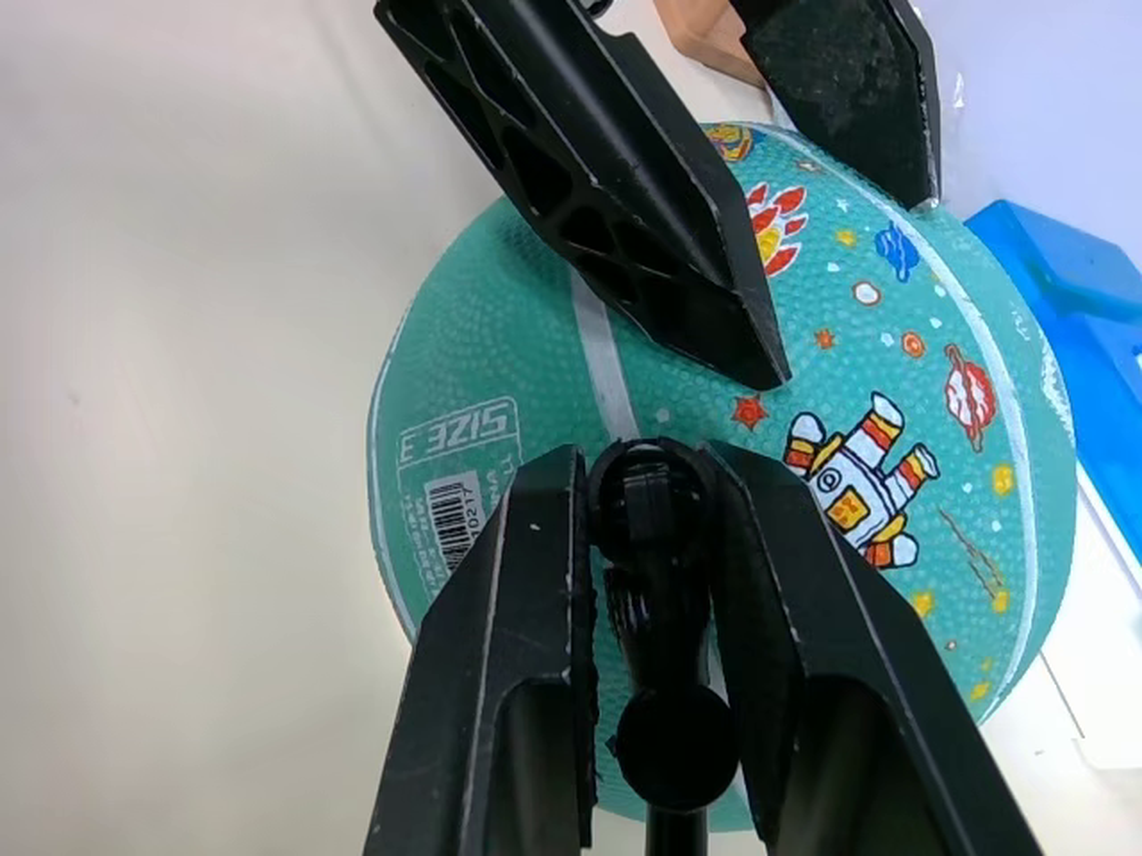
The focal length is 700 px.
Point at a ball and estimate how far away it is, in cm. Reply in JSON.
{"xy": [921, 414], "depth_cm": 10.7}
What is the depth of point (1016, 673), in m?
0.115
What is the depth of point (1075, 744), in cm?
36.4
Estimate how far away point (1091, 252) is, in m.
0.524
